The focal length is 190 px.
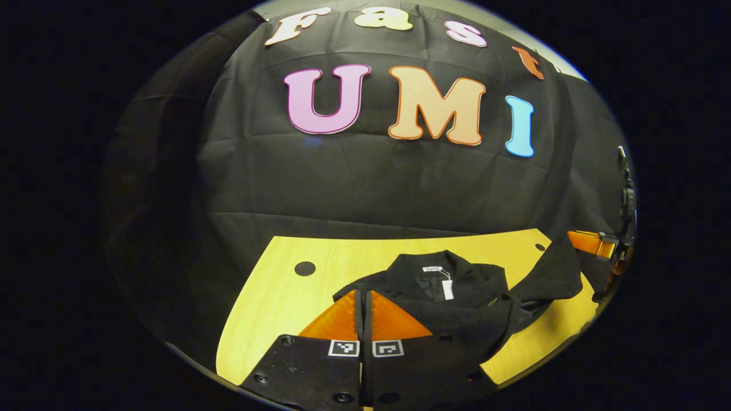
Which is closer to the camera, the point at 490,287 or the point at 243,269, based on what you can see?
the point at 490,287

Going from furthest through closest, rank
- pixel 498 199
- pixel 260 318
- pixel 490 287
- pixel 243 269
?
pixel 243 269
pixel 498 199
pixel 490 287
pixel 260 318

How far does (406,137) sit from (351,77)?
293mm

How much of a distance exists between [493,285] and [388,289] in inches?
9.91

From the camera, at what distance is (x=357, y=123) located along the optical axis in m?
0.505

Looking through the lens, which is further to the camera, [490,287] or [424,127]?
[424,127]

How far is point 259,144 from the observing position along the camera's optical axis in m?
0.542

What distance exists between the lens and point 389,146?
53.4cm

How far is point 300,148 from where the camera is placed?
0.550m

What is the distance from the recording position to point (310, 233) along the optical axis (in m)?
0.669

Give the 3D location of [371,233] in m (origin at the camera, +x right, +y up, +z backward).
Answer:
(0.023, -0.110, -0.672)

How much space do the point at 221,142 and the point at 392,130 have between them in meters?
0.667

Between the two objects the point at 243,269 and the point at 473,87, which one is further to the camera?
the point at 243,269

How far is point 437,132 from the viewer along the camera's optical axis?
1.623 ft

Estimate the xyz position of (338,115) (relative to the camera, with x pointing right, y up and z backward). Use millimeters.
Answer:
(-85, 333, -496)

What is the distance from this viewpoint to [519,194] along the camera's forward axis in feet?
1.837

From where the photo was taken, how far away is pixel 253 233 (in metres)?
0.649

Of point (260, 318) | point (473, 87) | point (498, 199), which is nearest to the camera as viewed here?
point (260, 318)

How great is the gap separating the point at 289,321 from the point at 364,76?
28.86 inches

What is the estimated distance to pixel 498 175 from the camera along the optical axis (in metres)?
0.536

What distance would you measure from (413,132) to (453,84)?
250 mm

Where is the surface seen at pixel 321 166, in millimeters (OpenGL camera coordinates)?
(-146, 156, -577)

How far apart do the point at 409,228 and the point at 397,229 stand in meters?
0.046
